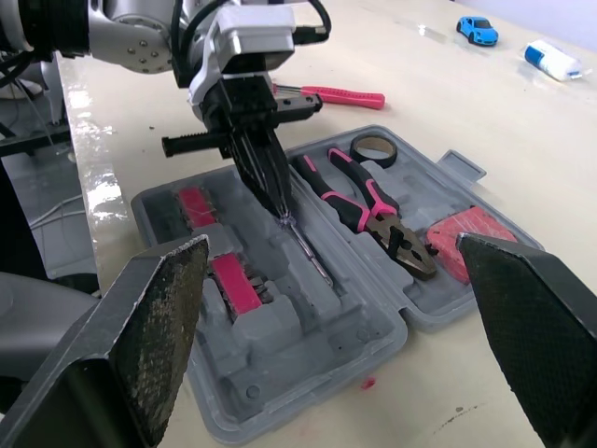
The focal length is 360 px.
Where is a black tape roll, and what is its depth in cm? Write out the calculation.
Pixel: (371, 142)
Edges: (350, 145), (396, 154)
Span in the image = sqrt((396 - 350)^2 + (154 - 145)^2) = 47 px
Physical span: about 4.3 cm
Distance from the camera = focal length * physical span / span in the image = 360 * 4.3 / 47 = 32.9 cm
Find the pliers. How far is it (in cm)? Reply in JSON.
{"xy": [378, 219], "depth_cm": 27.7}
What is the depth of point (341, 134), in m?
0.349
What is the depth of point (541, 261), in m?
0.073
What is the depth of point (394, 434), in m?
0.190
